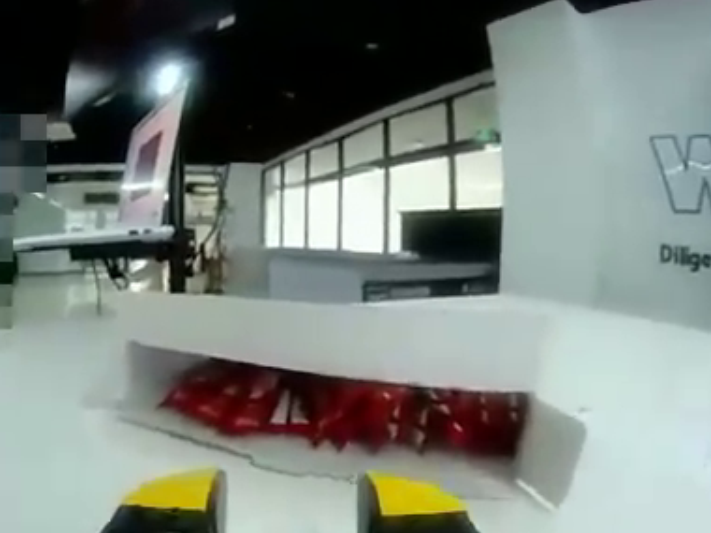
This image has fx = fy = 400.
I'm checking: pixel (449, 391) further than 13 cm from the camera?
Yes
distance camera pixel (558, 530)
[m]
About 0.127 m
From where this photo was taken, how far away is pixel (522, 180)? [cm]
About 238.2 cm
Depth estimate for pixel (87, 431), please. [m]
About 0.182 m
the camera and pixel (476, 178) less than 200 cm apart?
No
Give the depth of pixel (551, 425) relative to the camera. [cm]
About 15.9 cm
